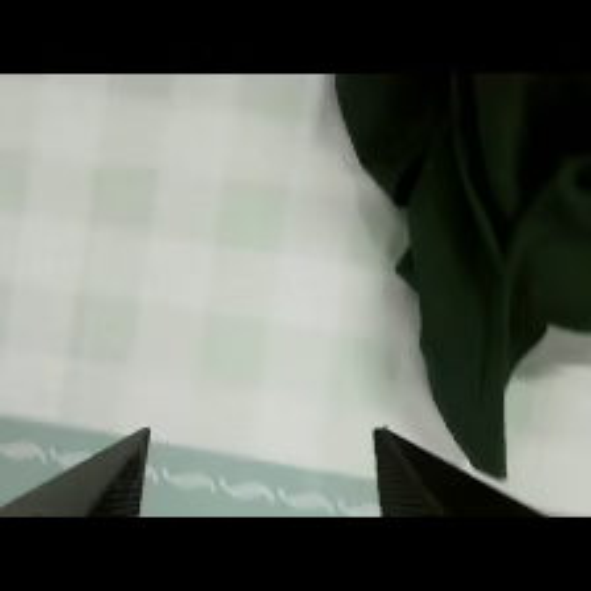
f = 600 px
Operator: Estimate how far from the lens pixel column 254, row 428 is.
Robot: 36.4 cm.
Operator: How far away does pixel column 294, row 383 sit from the point where this was shot?
Robot: 36.3 cm.
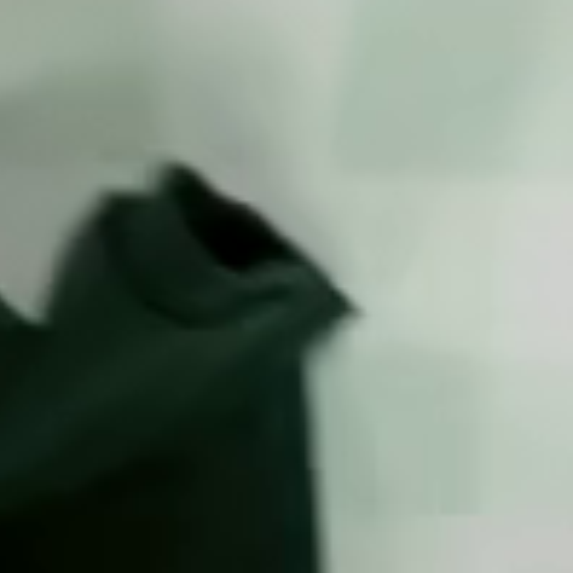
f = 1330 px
Operator: Estimate how far from the lens pixel column 500, row 436 is.
Robot: 30.4 cm.
Operator: How far away does pixel column 541, row 292 sit from the point where this was shot?
Robot: 29.6 cm.
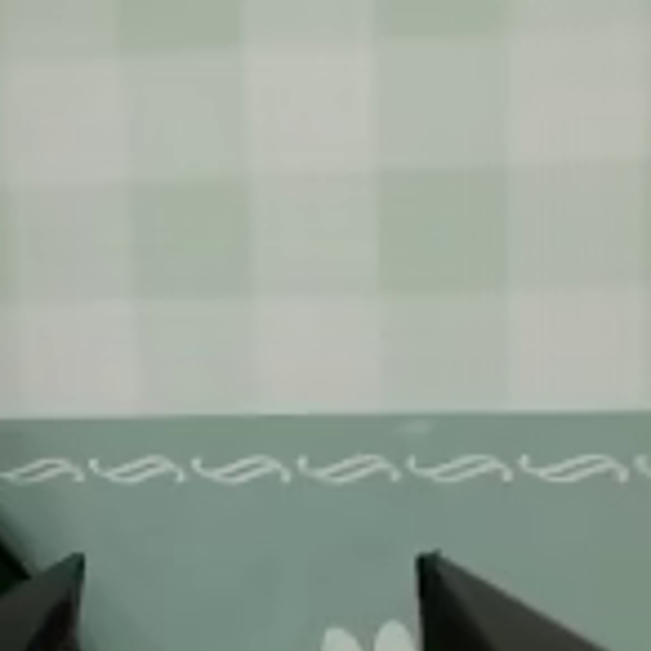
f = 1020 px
Operator: Estimate how far from the lens pixel column 639, row 278 is.
Robot: 33.2 cm.
Operator: How far away does pixel column 260, row 434 sit from the point where this was shot?
Robot: 34.1 cm.
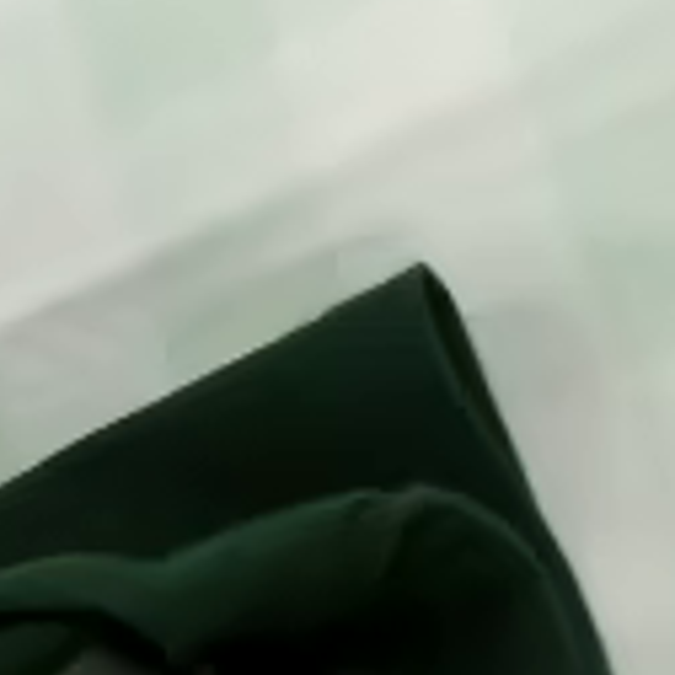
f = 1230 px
Operator: Estimate how far from the lens pixel column 565, row 543 is.
Robot: 20.1 cm.
Operator: How far away does pixel column 575, row 334 sit from the point where this was shot?
Robot: 20.3 cm.
